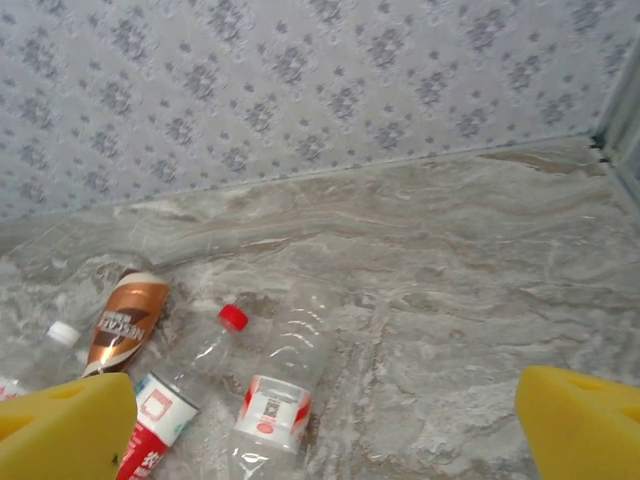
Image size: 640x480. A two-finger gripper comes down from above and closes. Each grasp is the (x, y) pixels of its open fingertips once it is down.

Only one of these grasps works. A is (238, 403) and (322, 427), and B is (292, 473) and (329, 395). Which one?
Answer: A

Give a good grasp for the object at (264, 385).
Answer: [[253, 465], [292, 374]]

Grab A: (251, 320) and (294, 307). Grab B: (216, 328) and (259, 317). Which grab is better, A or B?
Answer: B

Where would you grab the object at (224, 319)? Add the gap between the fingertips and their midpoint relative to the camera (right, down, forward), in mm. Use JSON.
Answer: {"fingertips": [[225, 342], [250, 310]], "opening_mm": 44, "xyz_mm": [-94, 97, 441]}

